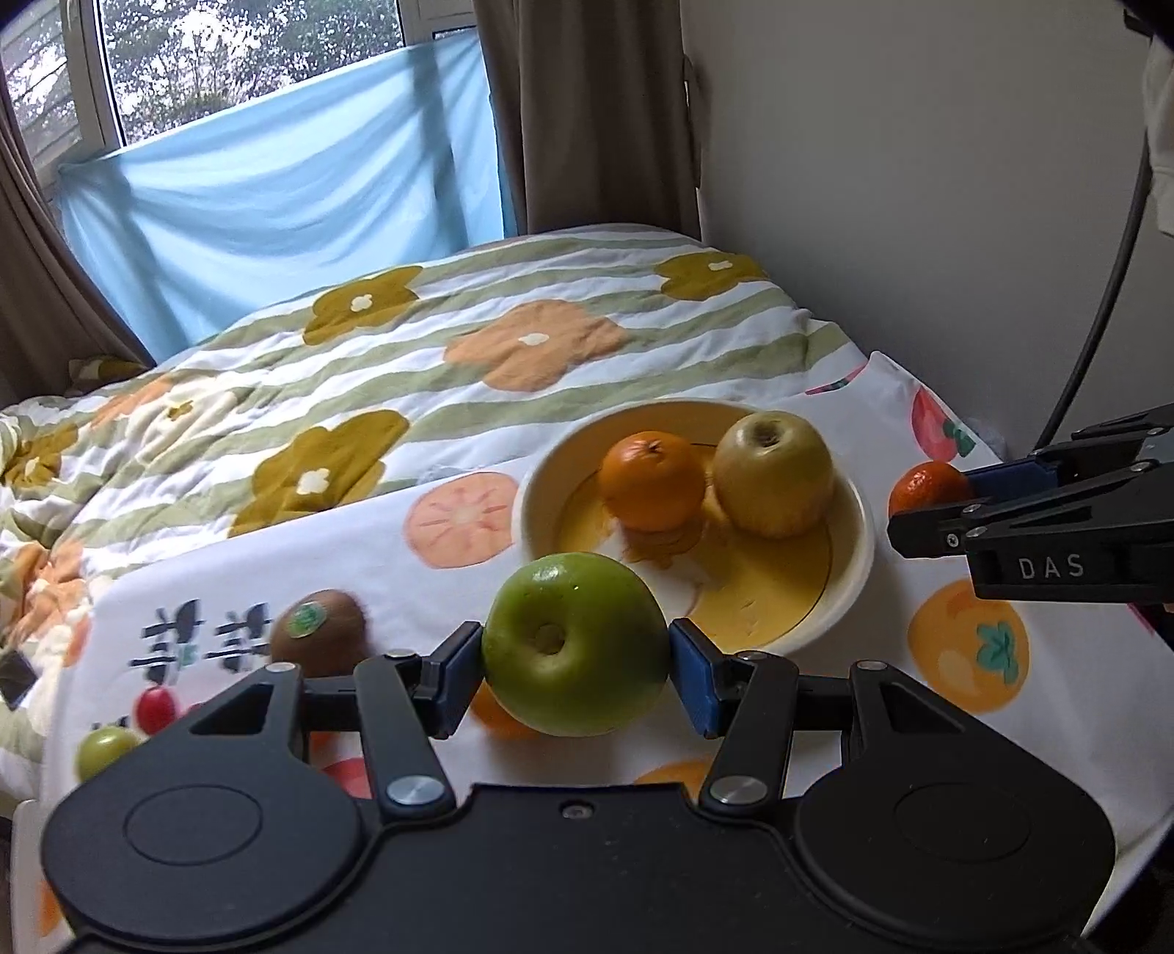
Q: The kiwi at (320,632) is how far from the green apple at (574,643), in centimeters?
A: approximately 18.8 centimeters
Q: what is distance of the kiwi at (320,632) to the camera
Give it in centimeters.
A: approximately 25.5 centimeters
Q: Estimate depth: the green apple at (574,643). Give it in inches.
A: approximately 4.9 inches
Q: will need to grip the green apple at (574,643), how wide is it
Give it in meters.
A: approximately 0.047 meters
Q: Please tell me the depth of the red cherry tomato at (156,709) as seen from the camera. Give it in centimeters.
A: approximately 23.7 centimeters
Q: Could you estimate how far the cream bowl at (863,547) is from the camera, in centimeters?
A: approximately 26.1 centimeters
